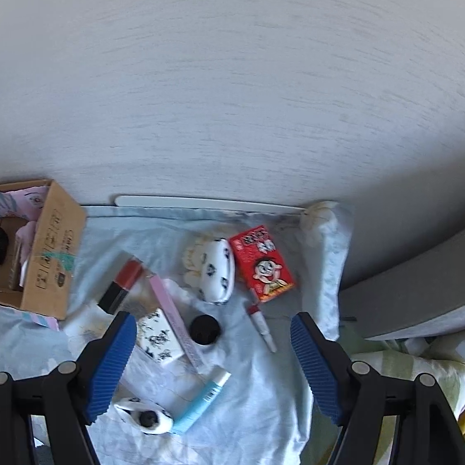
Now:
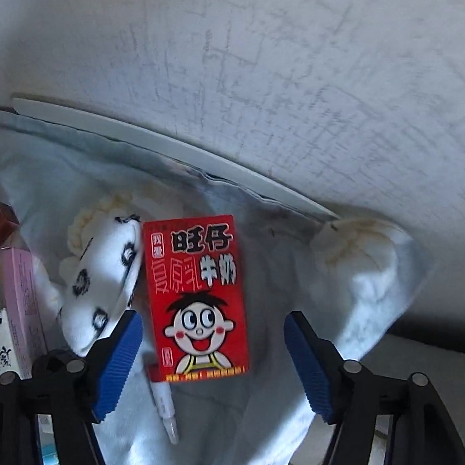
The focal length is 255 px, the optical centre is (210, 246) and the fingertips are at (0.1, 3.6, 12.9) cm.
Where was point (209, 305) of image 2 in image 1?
[268, 261]
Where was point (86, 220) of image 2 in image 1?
[191, 251]
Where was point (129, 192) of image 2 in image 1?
[210, 232]
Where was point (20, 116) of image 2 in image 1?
[120, 207]
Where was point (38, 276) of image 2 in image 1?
[171, 288]
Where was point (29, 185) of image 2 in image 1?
[146, 244]
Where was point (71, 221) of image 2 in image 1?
[182, 255]
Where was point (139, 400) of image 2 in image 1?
[249, 331]
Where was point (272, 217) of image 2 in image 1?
[278, 222]
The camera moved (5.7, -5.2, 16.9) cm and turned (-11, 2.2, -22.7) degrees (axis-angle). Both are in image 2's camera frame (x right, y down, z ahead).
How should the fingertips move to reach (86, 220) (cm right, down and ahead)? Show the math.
Same point in image 1: (191, 251)
Lens distortion: too large to triangulate
Depth ≈ 14.4 cm
Right of the camera ≈ -7.7 cm
Down from the camera ≈ -1.6 cm
From the fingertips = (right, down, depth) − fingertips = (-7.7, -1.6, 14.4) − (0.1, 3.6, 12.9) = (-7.8, -5.2, 1.5) cm
Would the fingertips close on that exact spot? no
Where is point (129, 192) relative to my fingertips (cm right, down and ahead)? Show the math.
Same point in image 1: (210, 232)
Lens distortion: small
With the camera's turn undone = (210, 232) rotated by (11, -2.2, 22.7) degrees = (216, 182)
Shift in x = 216 − 129 = 87 px
Pixels from centre = 216 − 210 = 6 px
Depth = (focal length × move right − pixels from centre × move ahead) / shift = (255 × 5.7 − 6 × 16.9) / 87 = (1453.5 − 101.4) / 87 = 1352.1 / 87 = 15.5 cm
Right of the camera ≈ -5.2 cm
Down from the camera ≈ -3.5 cm
From the fingertips = (right, down, depth) − fingertips = (-5.2, -3.5, 15.5) − (0.1, 3.6, 12.9) = (-5.3, -7.1, 2.6) cm
Would the fingertips close on that exact spot? no
